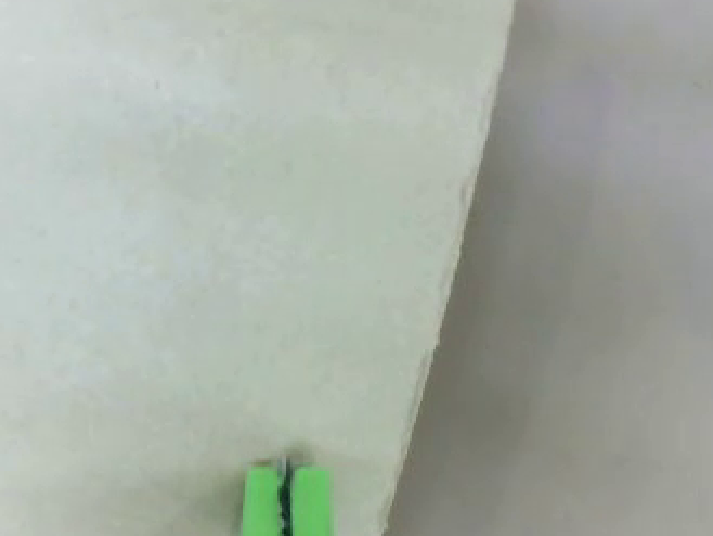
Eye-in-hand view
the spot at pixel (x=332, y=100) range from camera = 12 centimeters
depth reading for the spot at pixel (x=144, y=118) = 12 centimeters
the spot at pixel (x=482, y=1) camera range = 12 centimeters
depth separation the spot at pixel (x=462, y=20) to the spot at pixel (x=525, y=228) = 8 centimeters
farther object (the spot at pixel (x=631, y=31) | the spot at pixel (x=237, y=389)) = the spot at pixel (x=631, y=31)
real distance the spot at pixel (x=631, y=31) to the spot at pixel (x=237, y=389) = 14 centimeters
